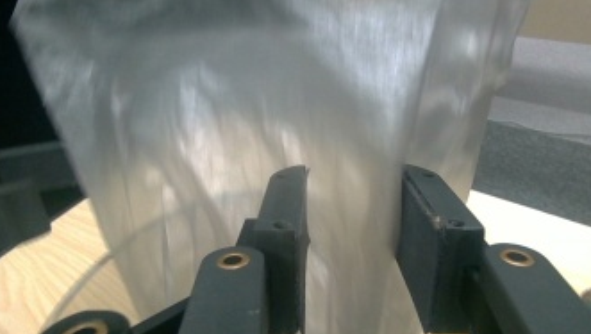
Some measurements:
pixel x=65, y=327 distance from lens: 2.3 in
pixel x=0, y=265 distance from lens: 17.5 in
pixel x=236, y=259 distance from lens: 2.8 in
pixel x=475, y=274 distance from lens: 2.8 in
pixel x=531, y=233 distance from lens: 13.9 in
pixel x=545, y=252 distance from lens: 13.2 in
